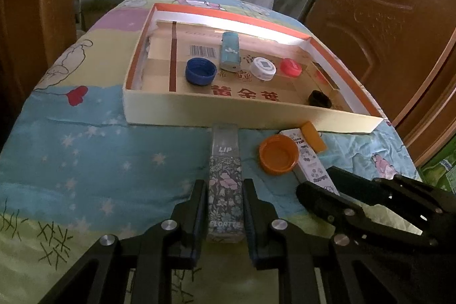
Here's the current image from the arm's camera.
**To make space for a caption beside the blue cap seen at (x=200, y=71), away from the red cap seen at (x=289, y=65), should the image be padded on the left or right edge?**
left

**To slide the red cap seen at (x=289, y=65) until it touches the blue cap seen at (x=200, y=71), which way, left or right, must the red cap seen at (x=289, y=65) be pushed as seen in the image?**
left

